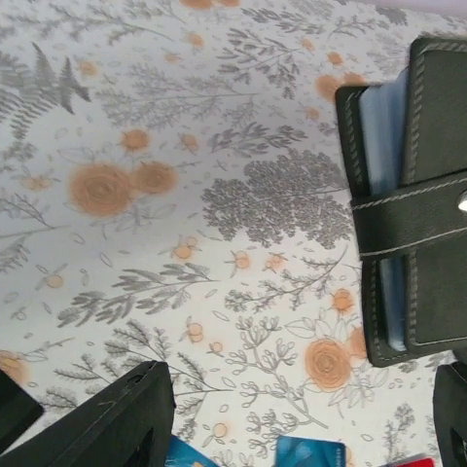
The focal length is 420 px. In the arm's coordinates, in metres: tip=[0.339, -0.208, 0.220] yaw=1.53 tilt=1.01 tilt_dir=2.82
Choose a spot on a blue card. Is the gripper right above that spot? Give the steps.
Blue card: at (382, 102)
Spot straight below the gripper: (173, 440)
Gap right in the picture ≈ 0.025 m
Gap up in the picture ≈ 0.091 m
Picture right, in the arm's axes = (cos(yaw), sin(yaw)) = (cos(1.53), sin(1.53)) = (0.041, 0.999)
Picture up, in the arm's axes = (-sin(yaw), cos(yaw)) = (-0.999, 0.041)
Move = gap right · picture right + gap up · picture up = 0.025 · (0.041, 0.999) + 0.091 · (-0.999, 0.041) = (-0.090, 0.029) m
Target = tip + move = (0.339, -0.208) + (-0.090, 0.029) = (0.249, -0.179) m
Distance to move = √((-0.090)² + 0.029²) = 0.095 m
Lined up (within 0.02 m)? 0.095 ≥ 0.02, so no
